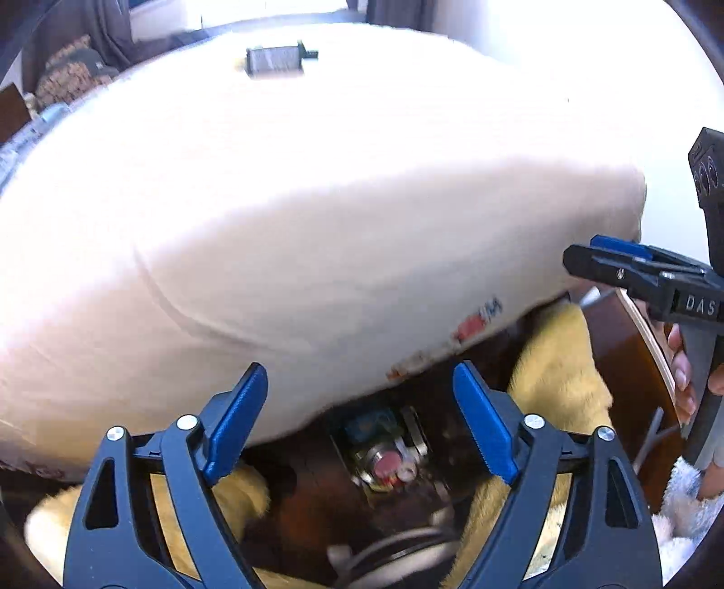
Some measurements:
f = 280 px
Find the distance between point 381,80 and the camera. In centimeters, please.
21.1
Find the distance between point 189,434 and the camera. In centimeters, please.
6.2
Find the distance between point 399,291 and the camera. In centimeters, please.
13.8
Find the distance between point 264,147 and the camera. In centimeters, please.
12.4
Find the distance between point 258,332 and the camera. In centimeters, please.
11.6
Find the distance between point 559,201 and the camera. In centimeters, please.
17.0
